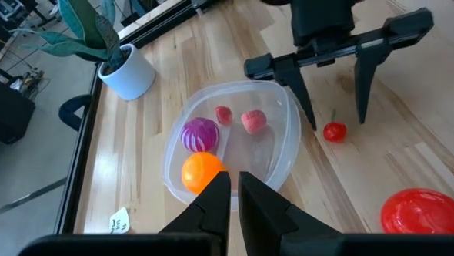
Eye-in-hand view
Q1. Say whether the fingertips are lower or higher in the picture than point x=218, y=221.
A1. higher

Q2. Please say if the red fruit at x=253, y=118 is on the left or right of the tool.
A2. right

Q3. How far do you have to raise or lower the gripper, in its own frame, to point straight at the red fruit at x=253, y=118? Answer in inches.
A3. down 1.0 in

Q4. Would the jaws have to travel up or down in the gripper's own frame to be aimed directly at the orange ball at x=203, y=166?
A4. down

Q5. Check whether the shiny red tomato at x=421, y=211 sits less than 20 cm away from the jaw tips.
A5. yes

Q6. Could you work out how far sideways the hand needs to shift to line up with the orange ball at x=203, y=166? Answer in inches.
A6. left 1.0 in

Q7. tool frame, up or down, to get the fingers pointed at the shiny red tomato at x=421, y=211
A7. down

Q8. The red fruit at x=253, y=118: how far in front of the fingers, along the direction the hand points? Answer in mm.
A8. approximately 211 mm

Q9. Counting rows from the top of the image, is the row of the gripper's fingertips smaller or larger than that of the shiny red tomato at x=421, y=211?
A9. smaller

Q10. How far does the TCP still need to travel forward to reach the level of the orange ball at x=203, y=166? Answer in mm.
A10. approximately 176 mm

